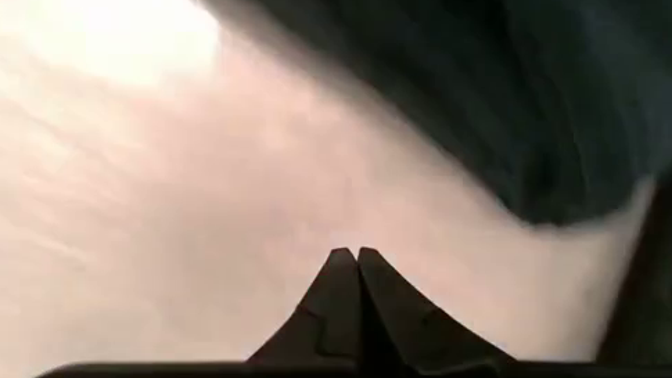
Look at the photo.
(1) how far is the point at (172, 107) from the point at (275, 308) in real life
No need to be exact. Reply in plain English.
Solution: Around 88 mm.
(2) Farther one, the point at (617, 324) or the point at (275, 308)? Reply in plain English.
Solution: The more distant is the point at (617, 324).
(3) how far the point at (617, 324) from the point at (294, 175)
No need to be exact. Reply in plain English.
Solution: Around 179 mm.
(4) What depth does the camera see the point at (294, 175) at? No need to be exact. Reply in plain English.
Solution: 177 mm.
